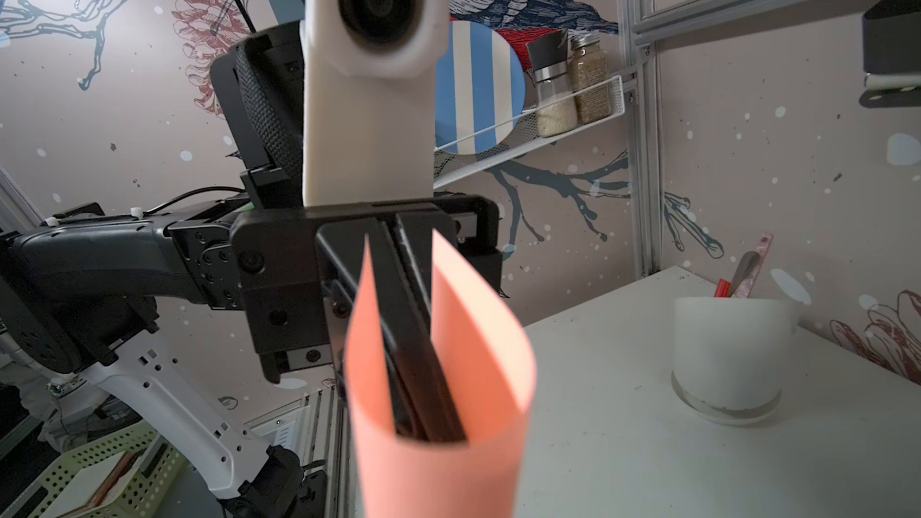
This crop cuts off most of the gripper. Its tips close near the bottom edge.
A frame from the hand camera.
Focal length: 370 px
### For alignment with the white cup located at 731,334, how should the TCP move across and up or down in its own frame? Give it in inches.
12.4 in right / 4.4 in down.

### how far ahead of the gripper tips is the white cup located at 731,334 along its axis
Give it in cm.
27.9 cm.

